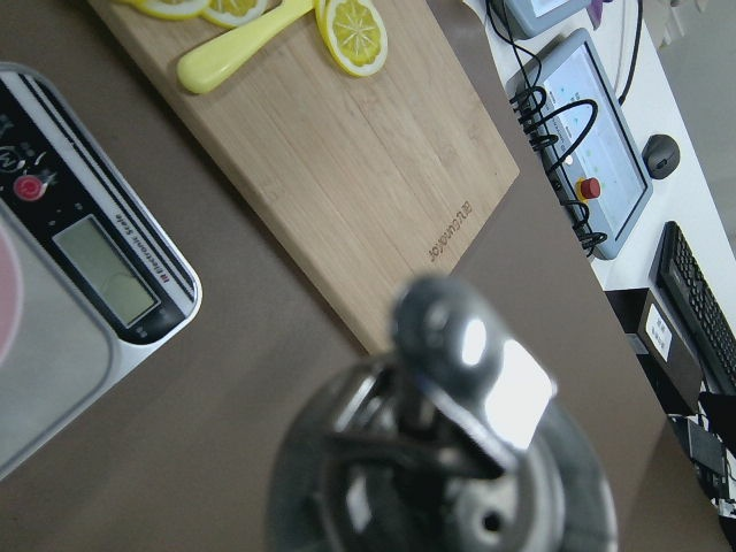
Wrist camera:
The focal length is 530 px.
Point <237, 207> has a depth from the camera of 33.0 centimetres.
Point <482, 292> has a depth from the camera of 47.4 centimetres.
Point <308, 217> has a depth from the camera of 34.4 centimetres.
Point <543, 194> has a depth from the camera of 55.1 centimetres.
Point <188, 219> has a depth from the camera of 30.9 centimetres.
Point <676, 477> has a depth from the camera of 69.3 centimetres.
